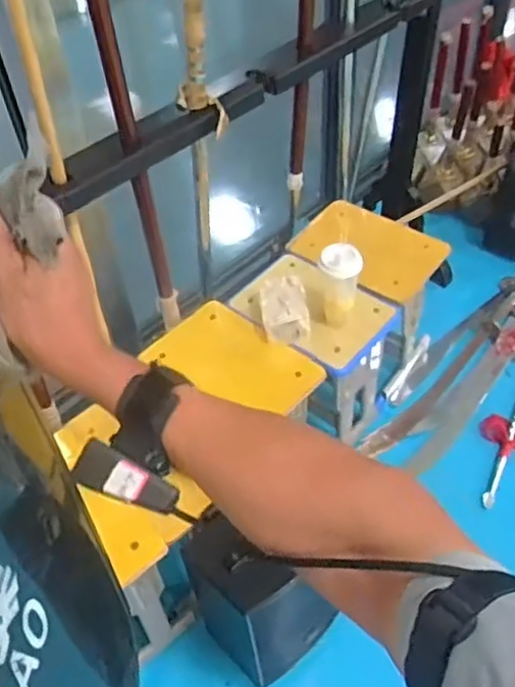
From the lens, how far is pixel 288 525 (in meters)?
0.394

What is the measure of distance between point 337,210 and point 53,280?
1481 millimetres

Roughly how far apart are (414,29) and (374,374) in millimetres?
981

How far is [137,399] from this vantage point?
1.427 ft

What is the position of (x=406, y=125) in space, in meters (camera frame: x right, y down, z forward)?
(0.462, -0.674, 2.015)

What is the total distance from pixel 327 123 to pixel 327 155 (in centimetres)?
10.9

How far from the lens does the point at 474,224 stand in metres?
2.498

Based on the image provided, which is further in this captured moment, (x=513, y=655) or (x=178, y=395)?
(x=178, y=395)

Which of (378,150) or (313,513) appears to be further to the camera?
(378,150)

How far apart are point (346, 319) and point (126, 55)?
1130 mm

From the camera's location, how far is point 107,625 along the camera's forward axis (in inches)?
32.28

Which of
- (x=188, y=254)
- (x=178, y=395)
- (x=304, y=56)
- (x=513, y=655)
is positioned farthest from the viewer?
(x=188, y=254)

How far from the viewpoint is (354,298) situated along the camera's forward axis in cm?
145.5

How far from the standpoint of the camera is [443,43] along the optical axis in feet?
7.616

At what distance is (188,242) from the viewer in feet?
4.998

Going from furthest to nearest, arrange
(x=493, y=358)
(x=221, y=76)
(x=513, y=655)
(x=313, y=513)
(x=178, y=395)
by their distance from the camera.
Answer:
(x=221, y=76)
(x=493, y=358)
(x=178, y=395)
(x=313, y=513)
(x=513, y=655)

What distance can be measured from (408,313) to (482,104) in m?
1.230

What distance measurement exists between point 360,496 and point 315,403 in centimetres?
127.5

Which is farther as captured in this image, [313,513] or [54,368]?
[54,368]

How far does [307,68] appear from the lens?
1.446 metres

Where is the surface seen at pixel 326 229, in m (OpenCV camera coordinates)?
(0.188, -0.308, 1.775)

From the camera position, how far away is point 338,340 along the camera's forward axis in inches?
57.20

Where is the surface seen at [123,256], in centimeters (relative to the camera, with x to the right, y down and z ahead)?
(-31.6, -20.8, 157.9)
